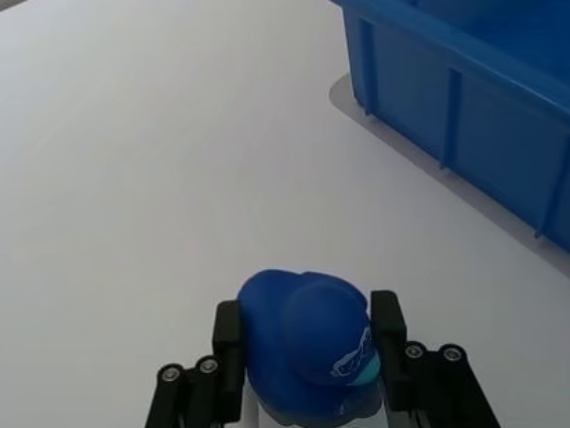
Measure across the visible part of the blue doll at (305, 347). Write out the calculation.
Physical size ≈ 3.8 cm
Opposite edges: (247, 355), (373, 339)
Size in the image = √((373 − 247)² + (355 − 339)²) = 127 px
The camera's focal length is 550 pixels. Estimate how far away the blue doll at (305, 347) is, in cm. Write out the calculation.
Depth = focal length × physical size / size in the image = 550 × 3.8 / 127 = 16.5 cm
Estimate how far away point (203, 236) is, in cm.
22.2
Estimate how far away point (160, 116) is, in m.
0.279
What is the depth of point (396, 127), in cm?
24.3
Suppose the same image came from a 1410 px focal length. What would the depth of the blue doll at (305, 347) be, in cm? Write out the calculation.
Depth = focal length × physical size / size in the image = 1410 × 3.8 / 127 = 42.2 cm
